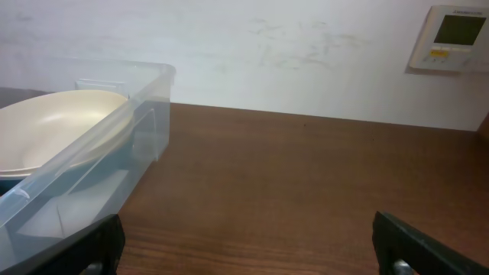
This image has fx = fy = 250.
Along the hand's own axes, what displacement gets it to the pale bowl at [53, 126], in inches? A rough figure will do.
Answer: Move 12 in left, 3 in down and 12 in forward.
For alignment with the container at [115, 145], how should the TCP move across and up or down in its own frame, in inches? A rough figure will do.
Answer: To line the gripper up with the container at [115, 145] in its own frame, it should move 6 in left and 2 in down.
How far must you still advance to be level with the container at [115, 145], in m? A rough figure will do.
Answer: 0.17 m from the fingertips.
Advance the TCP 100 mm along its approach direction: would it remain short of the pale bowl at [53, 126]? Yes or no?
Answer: yes
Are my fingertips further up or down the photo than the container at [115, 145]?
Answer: In the photo, the fingertips appear further down.
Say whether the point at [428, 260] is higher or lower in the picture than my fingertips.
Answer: The point at [428, 260] is lower in the picture.
